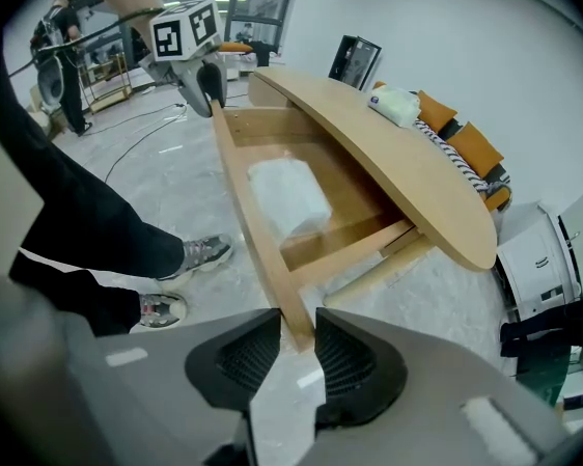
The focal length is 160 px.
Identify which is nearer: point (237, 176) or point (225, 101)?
point (237, 176)

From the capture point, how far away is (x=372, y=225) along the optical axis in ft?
0.824

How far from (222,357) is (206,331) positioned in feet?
0.064

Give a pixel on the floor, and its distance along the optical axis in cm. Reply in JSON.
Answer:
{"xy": [162, 171], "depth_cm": 65.2}

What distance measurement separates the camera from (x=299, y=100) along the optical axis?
25.5 centimetres

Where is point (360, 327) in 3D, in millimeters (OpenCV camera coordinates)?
(37, 52, 74)

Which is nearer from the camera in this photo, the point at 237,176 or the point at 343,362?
the point at 343,362

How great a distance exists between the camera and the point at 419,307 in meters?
0.556

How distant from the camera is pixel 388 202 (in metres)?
0.281

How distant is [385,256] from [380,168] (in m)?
0.167

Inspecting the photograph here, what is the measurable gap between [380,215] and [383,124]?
0.235 meters

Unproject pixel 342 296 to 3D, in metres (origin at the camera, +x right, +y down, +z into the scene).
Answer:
(0.149, 0.186, 0.428)

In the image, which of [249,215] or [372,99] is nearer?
[249,215]

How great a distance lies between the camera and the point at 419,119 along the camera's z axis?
1133mm

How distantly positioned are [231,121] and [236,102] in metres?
1.577

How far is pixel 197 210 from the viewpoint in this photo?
58.7 centimetres

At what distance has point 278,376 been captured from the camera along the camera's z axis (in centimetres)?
37.3

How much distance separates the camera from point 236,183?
0.131 meters
